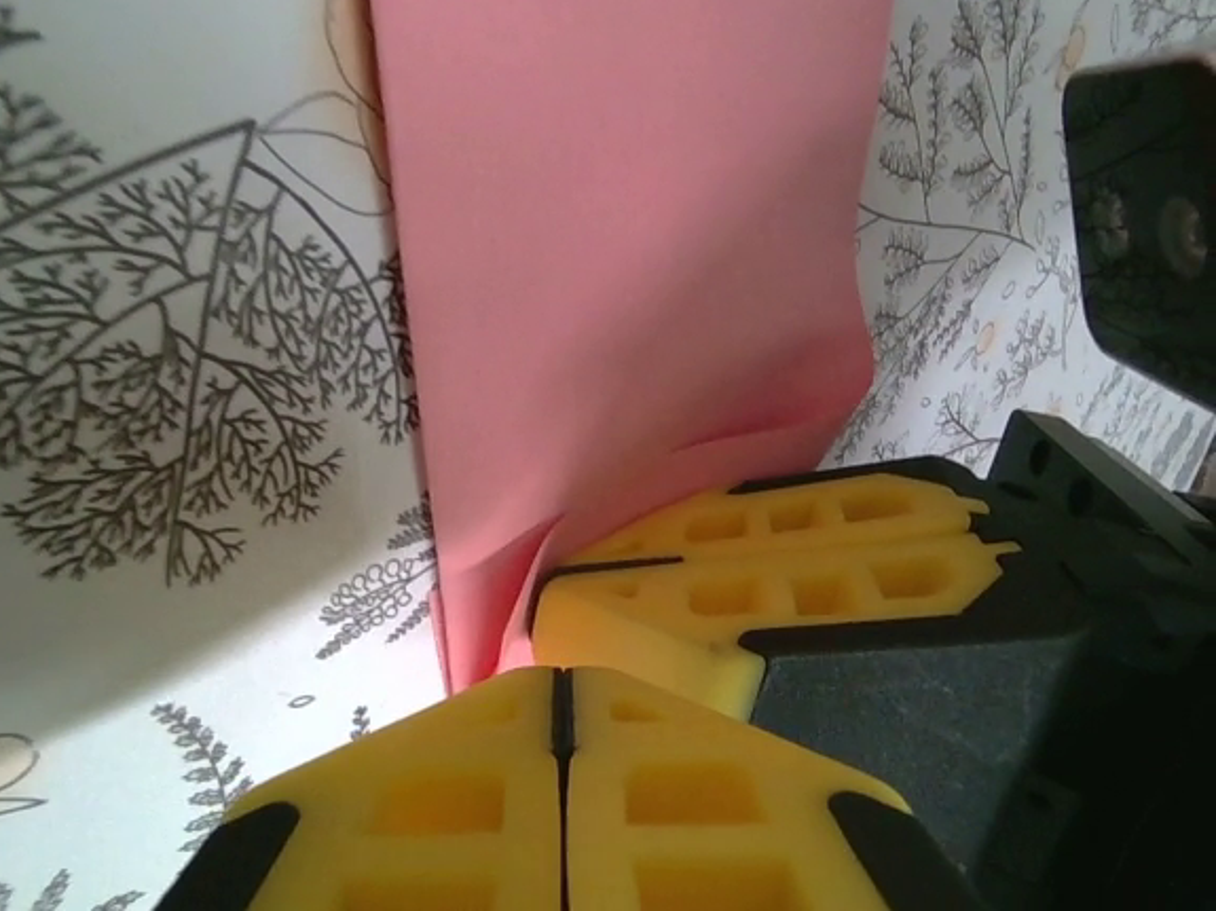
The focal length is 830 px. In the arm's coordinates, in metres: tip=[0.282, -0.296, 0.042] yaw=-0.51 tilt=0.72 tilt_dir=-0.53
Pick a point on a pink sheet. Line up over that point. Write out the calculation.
Pink sheet: pixel (631, 81)
Where the gripper would land: (426, 591)
Gap right in the picture ≈ 0.035 m
Gap up in the picture ≈ 0.062 m
Picture right, in the arm's axes = (cos(yaw), sin(yaw)) = (cos(-0.51), sin(-0.51)) = (0.873, -0.488)
Picture up, in the arm's axes = (-sin(yaw), cos(yaw)) = (0.488, 0.873)
Move = gap right × picture right + gap up × picture up = 0.035 × (0.873, -0.488) + 0.062 × (0.488, 0.873) = (0.061, 0.037) m
Goal = tip + move = (0.282, -0.296) + (0.061, 0.037) = (0.343, -0.259) m
Length of the move = √(0.061² + 0.037²) = 0.071 m
Lined up to begin with (within 0.02 m)? 0.071 ≥ 0.02, so no
